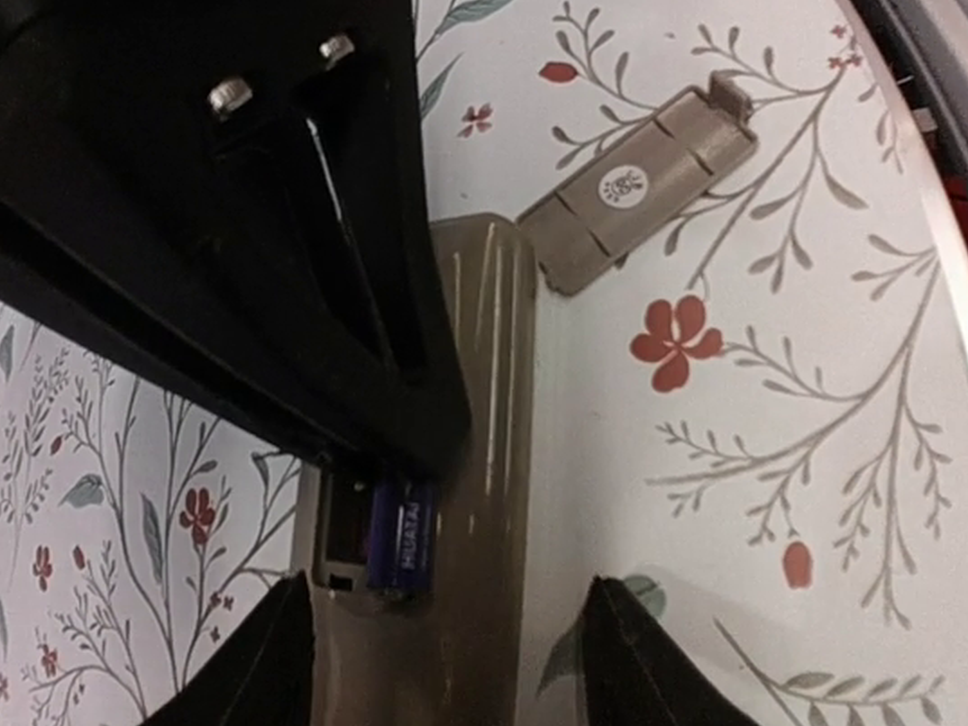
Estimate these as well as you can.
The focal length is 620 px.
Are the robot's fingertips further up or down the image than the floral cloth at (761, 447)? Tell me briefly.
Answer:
The robot's fingertips are further down in the image.
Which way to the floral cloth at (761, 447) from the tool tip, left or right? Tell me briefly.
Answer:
To grasp the floral cloth at (761, 447), the jaws have to slide right.
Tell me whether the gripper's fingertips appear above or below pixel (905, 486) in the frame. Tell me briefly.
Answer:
In the frame, the gripper's fingertips are below pixel (905, 486).
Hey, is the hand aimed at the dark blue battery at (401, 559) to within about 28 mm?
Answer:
Yes
